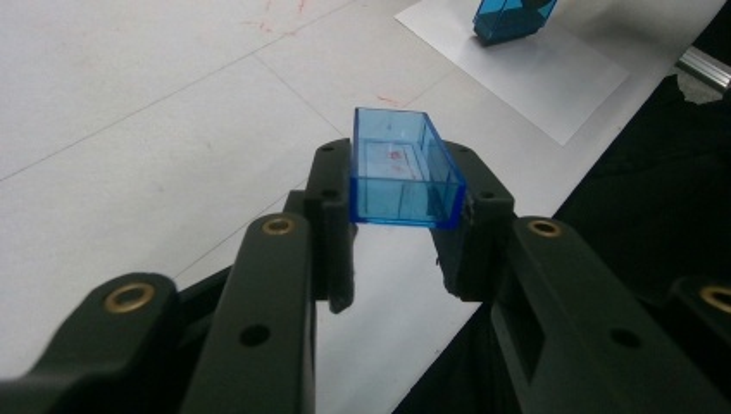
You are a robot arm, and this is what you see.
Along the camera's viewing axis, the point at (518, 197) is 21.4 cm out.
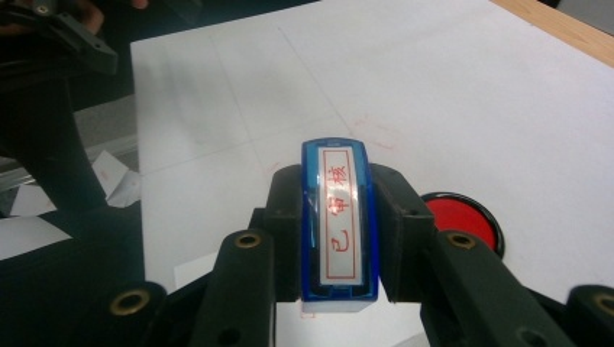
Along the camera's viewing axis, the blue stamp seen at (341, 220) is 8.1 cm out.
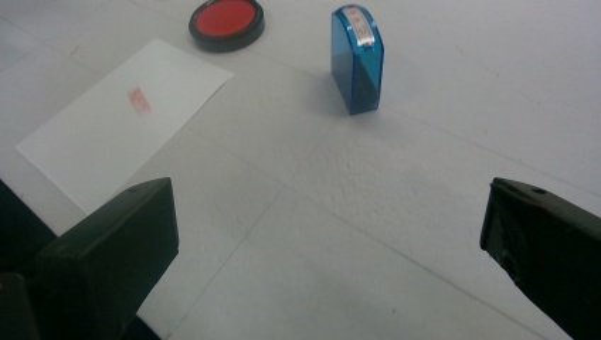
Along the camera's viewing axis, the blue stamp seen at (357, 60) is 18.5 cm out.
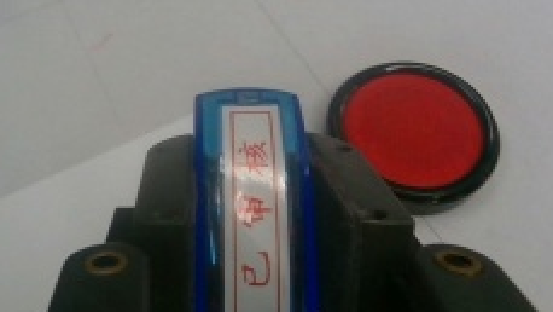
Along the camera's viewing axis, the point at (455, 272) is 7.2 cm out.
